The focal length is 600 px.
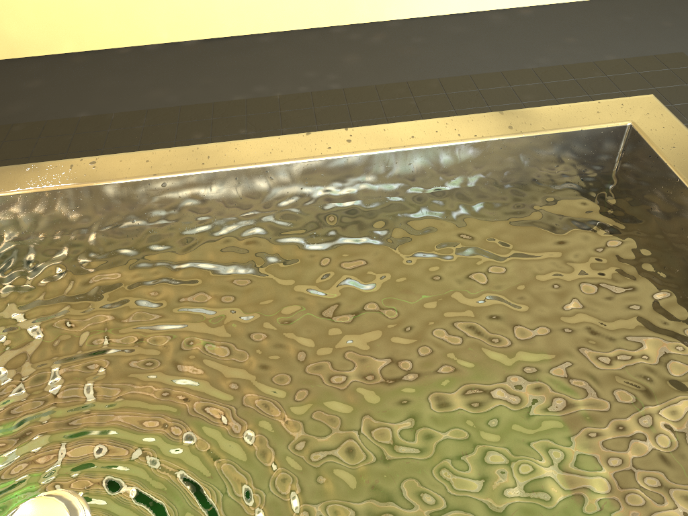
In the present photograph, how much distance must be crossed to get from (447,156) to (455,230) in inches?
5.9

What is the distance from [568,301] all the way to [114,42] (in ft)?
10.2

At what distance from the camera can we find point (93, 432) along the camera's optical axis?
2.81ft

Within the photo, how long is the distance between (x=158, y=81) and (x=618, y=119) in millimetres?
2429

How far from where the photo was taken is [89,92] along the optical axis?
2.97 metres

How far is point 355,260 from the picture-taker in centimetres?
109

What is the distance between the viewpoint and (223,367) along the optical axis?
934 millimetres

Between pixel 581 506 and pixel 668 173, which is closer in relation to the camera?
pixel 581 506

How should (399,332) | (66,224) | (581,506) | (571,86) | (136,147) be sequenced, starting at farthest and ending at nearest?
(571,86)
(136,147)
(66,224)
(399,332)
(581,506)

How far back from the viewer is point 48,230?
1169 millimetres

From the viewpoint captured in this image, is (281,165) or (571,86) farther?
(571,86)

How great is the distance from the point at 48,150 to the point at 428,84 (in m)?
1.75

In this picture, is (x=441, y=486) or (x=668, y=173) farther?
(x=668, y=173)

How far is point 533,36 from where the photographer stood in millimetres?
3171

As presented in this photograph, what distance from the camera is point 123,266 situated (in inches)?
43.5

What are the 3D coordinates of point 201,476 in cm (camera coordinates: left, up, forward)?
(19, -30, 80)

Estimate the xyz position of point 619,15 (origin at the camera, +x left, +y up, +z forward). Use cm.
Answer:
(-153, 129, 331)

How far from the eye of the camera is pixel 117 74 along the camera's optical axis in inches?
122

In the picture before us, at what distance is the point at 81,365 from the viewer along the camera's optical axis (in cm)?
94

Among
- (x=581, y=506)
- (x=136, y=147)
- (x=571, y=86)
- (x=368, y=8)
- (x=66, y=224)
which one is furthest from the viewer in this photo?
(x=368, y=8)

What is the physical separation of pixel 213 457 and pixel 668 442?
0.62 meters

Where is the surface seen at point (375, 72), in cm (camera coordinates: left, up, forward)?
(-16, 88, 297)

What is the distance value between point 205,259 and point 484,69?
2240 millimetres
